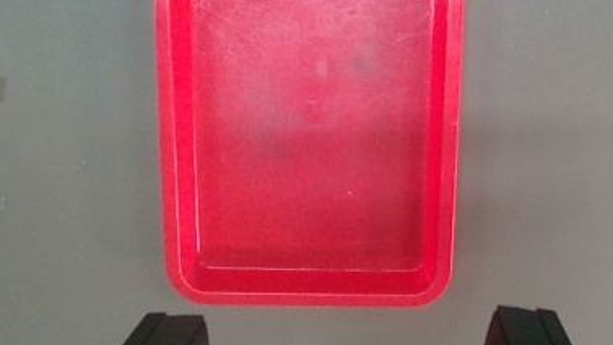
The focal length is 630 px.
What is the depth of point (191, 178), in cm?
58.4
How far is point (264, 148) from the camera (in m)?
0.588
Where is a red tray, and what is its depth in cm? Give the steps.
Pixel: (309, 56)
Endpoints: (160, 118), (457, 124)
Apparent size = sqrt((457 - 160)^2 + (124 - 118)^2) = 297 px
True size ≈ 26.3 cm
Distance = focal length * true size / apparent size = 630 * 26.3 / 297 = 55.8 cm
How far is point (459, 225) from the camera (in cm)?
60.8
